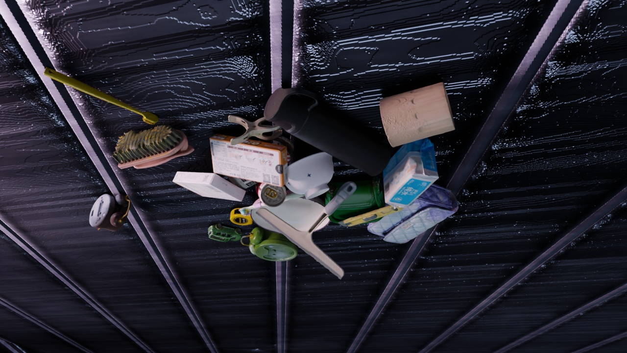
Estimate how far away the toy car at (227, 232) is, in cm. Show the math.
Edges: (207, 229), (241, 237)
Physical size parallel to the image plane ≈ 9.3 cm
Size in the image = sqrt((241 - 207)^2 + (237 - 229)^2) = 35 px
Focal length ≈ 450 px
Depth = focal length * physical size / size in the image = 450 * 9.3 / 35 = 119.6 cm
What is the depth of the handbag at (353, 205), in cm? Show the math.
Edges: (325, 203), (383, 194)
Physical size parallel to the image plane ≈ 13.0 cm
Size in the image = sqrt((383 - 325)^2 + (203 - 194)^2) = 59 px
Depth = focal length * physical size / size in the image = 450 * 13.0 / 59 = 99.2 cm
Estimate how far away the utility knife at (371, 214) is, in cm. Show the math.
Edges: (342, 225), (400, 206)
Physical size parallel to the image plane ≈ 13.0 cm
Size in the image = sqrt((400 - 342)^2 + (225 - 206)^2) = 61 px
Depth = focal length * physical size / size in the image = 450 * 13.0 / 61 = 95.9 cm
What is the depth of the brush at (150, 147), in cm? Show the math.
Edges: (112, 155), (187, 140)
Physical size parallel to the image plane ≈ 14.5 cm
Size in the image = sqrt((187 - 112)^2 + (155 - 140)^2) = 76 px
Depth = focal length * physical size / size in the image = 450 * 14.5 / 76 = 85.9 cm
